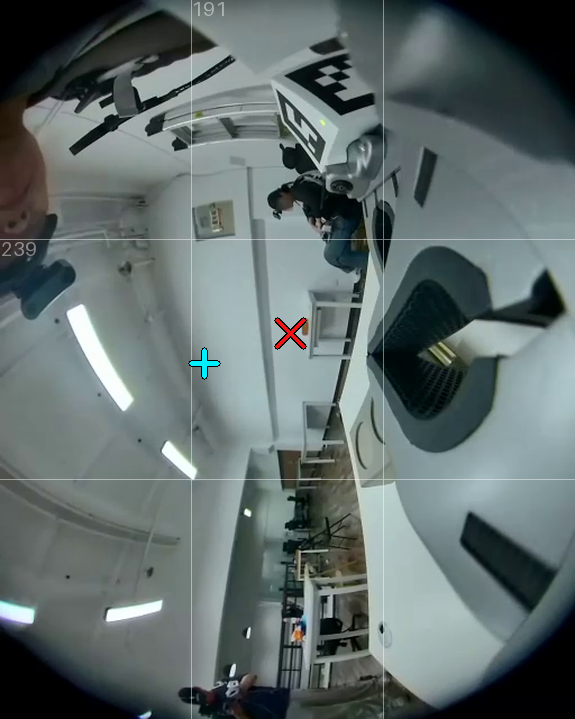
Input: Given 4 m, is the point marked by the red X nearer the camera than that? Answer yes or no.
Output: Yes.
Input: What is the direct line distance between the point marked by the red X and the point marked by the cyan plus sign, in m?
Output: About 1.7 m.
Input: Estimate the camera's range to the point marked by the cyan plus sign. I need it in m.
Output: About 3.0 m.
